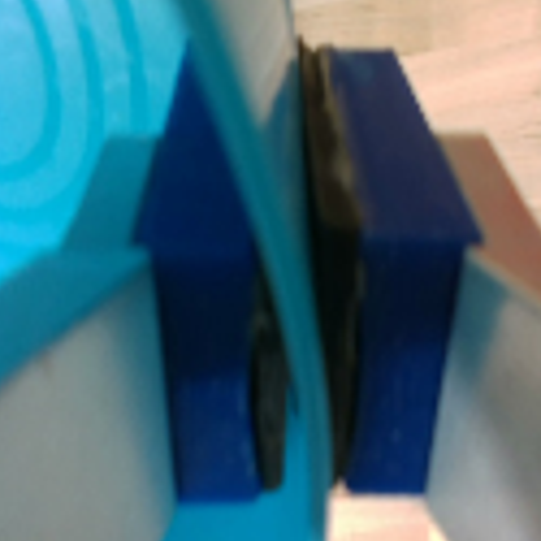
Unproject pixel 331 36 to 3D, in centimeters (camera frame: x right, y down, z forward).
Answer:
(4.4, -12.8, 39.2)

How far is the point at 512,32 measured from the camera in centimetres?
38.6

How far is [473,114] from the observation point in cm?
41.1

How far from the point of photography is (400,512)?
1.936ft

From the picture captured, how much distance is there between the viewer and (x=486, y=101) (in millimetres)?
407

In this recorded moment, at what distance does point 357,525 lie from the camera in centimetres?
59.6

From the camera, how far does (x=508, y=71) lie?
0.397m

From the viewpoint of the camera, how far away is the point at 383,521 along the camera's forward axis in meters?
0.596

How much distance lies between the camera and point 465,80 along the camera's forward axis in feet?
1.316

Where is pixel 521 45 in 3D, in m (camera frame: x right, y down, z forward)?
(0.182, -0.122, 0.390)

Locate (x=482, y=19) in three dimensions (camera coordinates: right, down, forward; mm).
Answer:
(151, -134, 384)

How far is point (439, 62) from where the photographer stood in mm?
397
